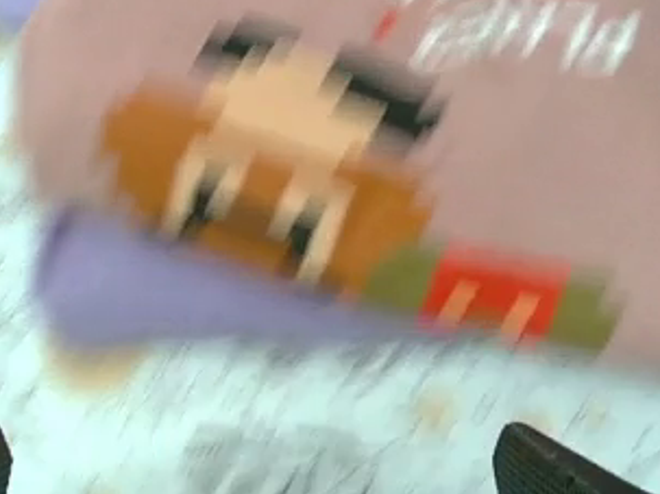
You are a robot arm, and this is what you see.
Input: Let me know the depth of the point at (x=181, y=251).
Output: 30.6 cm
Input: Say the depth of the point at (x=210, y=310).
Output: 30.8 cm
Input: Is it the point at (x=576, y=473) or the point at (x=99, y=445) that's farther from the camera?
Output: the point at (x=99, y=445)
